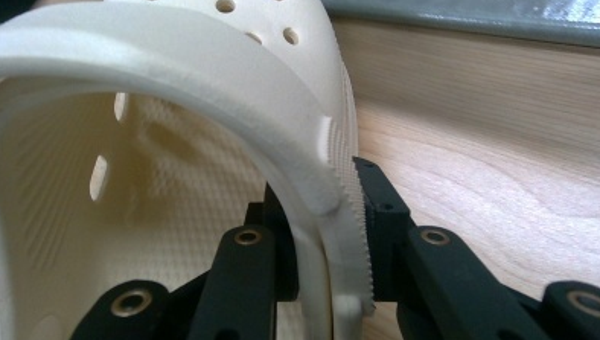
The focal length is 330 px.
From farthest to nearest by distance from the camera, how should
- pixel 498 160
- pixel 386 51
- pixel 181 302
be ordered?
pixel 386 51 → pixel 498 160 → pixel 181 302

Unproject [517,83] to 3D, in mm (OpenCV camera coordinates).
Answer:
(101, -41, 155)

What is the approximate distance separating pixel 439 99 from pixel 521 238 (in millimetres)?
73

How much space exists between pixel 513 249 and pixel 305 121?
116 mm

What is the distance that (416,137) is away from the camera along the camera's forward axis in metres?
0.165

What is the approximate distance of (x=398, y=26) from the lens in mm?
192

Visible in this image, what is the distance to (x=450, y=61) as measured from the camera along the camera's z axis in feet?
0.564

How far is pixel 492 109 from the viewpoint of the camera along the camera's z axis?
155 millimetres

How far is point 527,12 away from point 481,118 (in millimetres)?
57

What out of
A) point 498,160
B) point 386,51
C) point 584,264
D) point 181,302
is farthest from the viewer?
point 386,51

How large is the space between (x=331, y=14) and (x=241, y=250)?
19.1 centimetres

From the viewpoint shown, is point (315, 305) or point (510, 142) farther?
point (510, 142)

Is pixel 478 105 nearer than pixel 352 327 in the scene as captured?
No

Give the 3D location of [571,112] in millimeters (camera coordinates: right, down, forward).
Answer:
(116, -25, 142)

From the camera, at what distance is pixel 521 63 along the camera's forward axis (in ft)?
0.517

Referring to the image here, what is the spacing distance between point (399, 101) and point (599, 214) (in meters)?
0.093

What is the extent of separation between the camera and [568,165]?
13.6 centimetres

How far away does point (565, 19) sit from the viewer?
15.2 cm

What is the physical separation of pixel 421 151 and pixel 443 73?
45 millimetres

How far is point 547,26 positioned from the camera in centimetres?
15.3

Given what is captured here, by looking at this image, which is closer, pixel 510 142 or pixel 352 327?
pixel 352 327

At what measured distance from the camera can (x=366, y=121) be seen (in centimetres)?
17.9

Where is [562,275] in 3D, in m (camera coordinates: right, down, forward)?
(0.097, 0.039, 0.125)
